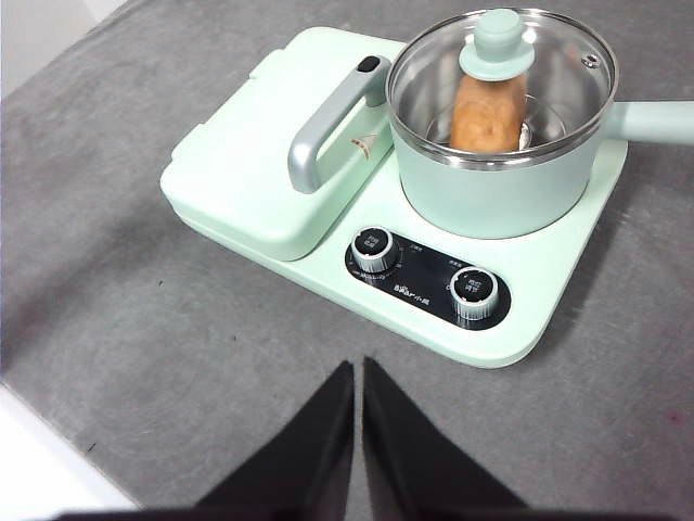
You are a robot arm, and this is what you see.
<question>So how far away from us is the flat green griddle cover @ column 271, row 162 in this picture (mm)?</question>
<answer>430 mm</answer>
<question>How far is the orange-brown potato @ column 486, row 115 from the flat green griddle cover @ column 271, row 162 (mm)?</question>
<answer>188 mm</answer>
<question>What depth does the camera see the orange-brown potato @ column 486, row 115 at (mm)?</question>
<answer>343 mm</answer>
